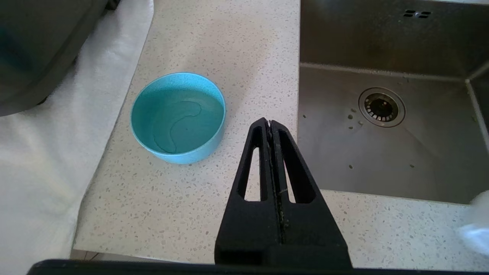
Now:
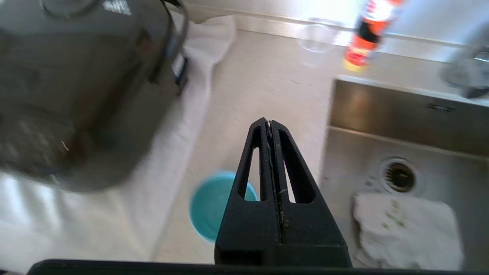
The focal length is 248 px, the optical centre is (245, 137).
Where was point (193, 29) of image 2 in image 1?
out of view
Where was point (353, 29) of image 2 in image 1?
out of view
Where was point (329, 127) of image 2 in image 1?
[301, 64]
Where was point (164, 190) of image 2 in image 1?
[98, 116]
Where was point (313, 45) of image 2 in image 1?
out of view
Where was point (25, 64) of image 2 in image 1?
out of view
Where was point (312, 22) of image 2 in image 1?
out of view
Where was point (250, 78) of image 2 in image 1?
out of view
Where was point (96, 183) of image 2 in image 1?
out of view
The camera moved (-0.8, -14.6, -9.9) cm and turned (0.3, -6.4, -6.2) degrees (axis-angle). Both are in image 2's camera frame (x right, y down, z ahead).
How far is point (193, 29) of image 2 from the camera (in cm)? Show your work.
In image 1: out of view, so can't triangulate
Depth ~ 60.0 cm
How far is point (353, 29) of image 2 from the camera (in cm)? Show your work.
In image 1: out of view, so can't triangulate
Depth ~ 56.9 cm
